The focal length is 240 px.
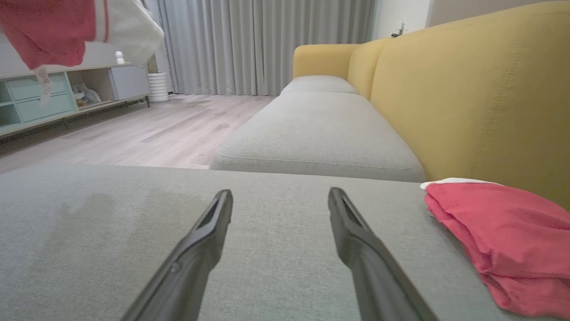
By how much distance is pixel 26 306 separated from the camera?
7.04 inches

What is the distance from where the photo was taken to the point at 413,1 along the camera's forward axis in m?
1.76

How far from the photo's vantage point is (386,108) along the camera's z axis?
1120mm

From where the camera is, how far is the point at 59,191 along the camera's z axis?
36.0cm

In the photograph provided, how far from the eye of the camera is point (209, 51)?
11.872ft

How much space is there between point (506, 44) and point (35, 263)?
2.585 feet

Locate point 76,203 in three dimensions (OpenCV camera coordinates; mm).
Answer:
(-299, 61, 322)

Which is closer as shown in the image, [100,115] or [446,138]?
[446,138]

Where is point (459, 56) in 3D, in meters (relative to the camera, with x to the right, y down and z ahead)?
(0.417, -0.249, 0.586)

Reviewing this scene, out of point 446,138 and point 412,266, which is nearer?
point 412,266

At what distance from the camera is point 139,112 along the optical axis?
268.5cm

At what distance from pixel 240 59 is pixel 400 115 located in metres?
3.18

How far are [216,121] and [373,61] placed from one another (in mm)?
1441

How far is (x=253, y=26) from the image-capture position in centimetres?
342.3

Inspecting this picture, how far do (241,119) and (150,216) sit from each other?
2.14 metres

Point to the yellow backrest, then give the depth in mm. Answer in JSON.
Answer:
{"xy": [475, 90], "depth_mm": 511}

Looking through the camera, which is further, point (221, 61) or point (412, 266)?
point (221, 61)

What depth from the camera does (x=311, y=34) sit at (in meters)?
3.37
